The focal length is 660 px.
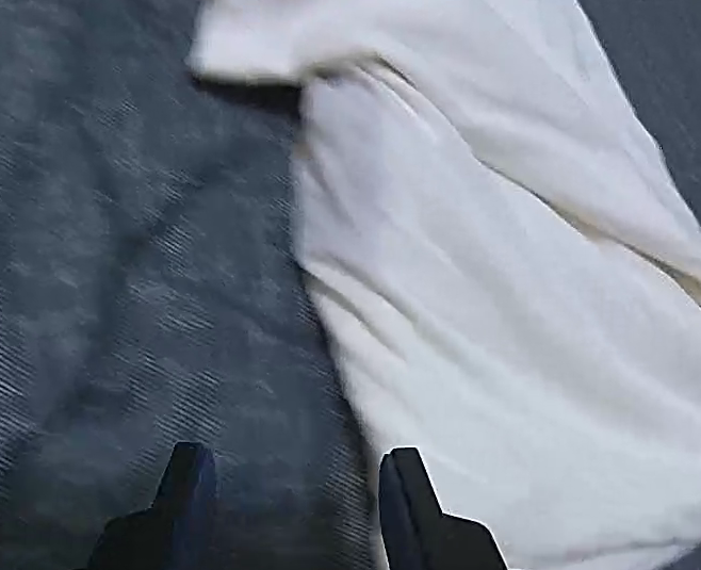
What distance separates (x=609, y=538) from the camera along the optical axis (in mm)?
178

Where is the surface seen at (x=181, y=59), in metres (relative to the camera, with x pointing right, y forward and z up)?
(-0.054, 0.198, 0.073)

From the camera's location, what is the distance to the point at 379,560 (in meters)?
0.155

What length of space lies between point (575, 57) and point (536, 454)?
0.219m

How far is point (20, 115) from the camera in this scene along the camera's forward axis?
161 mm

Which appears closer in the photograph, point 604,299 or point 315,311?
point 315,311

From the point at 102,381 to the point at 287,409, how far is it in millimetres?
48

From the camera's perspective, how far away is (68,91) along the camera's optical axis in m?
0.173

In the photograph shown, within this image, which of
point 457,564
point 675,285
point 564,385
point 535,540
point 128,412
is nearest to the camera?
point 457,564

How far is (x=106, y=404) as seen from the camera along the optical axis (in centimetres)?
14.2

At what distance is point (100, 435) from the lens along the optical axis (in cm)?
13.8

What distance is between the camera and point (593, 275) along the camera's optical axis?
8.57 inches

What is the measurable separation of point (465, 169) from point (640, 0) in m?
0.377

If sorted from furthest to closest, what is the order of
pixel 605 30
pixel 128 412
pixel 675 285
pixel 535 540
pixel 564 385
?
1. pixel 605 30
2. pixel 675 285
3. pixel 564 385
4. pixel 535 540
5. pixel 128 412

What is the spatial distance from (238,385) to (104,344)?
0.115 ft

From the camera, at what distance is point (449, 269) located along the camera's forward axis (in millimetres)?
184

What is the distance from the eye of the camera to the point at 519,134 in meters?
0.223

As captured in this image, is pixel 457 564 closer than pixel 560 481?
Yes

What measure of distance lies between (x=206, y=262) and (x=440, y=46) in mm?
111

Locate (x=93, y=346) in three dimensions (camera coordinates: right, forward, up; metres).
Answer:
(-0.061, 0.147, -0.015)

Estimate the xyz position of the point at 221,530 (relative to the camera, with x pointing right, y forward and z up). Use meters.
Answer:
(-0.030, 0.145, -0.058)

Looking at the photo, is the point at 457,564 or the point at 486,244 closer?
the point at 457,564

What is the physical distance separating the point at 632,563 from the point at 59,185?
0.202 meters
